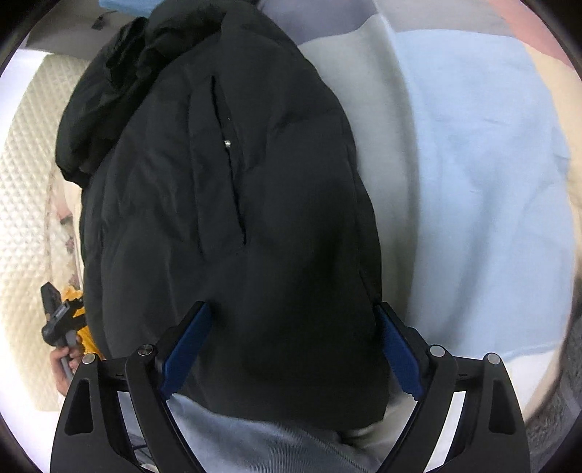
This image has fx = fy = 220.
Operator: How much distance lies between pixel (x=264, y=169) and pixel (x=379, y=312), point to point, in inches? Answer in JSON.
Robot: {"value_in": 3.9}
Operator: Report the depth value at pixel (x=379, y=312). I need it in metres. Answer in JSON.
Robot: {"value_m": 0.101}
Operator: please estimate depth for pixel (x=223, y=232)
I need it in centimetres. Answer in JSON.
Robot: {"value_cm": 13.3}
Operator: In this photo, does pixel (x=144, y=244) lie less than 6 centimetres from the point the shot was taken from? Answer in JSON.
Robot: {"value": false}
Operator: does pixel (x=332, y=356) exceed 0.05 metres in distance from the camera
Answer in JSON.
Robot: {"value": true}
